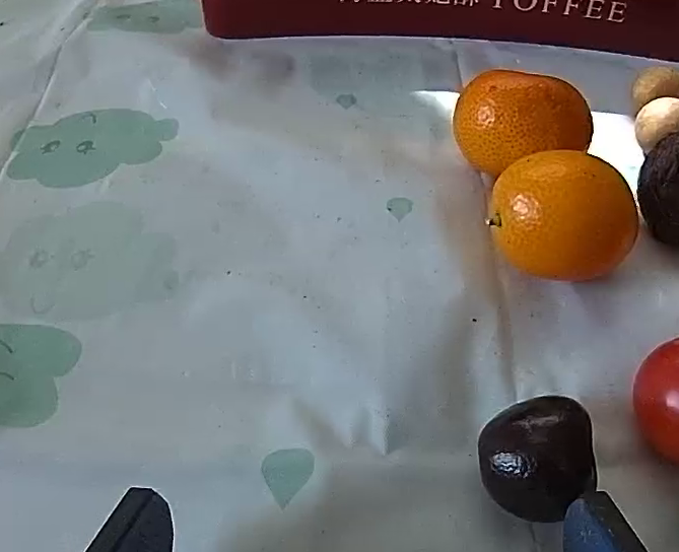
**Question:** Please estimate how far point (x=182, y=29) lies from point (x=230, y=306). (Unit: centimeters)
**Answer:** 15.2 cm

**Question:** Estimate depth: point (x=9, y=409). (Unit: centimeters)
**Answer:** 14.4 cm

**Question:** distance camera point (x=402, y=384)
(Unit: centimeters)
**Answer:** 14.0 cm

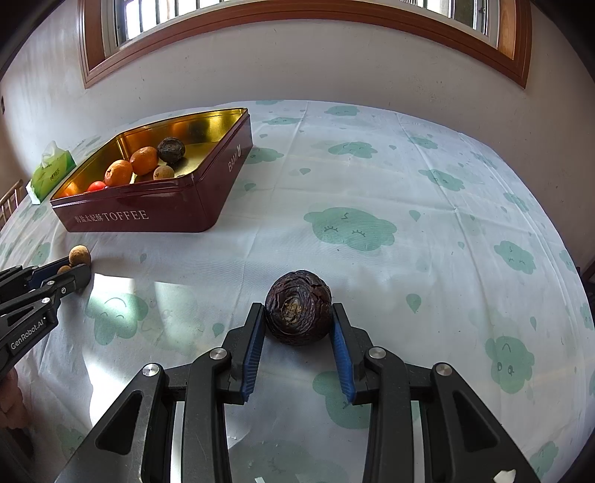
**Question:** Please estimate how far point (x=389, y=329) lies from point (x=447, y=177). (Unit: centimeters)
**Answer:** 23.0 cm

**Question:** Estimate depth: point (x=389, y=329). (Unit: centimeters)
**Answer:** 12.1 cm

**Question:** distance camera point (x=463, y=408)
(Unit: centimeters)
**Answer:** 4.5 cm

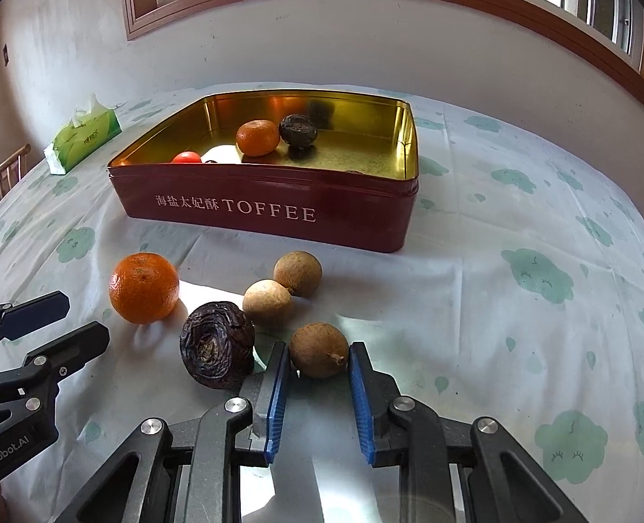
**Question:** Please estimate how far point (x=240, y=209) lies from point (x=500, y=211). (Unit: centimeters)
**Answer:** 21.0 cm

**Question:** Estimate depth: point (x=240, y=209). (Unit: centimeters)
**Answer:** 17.2 cm

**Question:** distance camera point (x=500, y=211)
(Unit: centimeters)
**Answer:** 20.7 cm

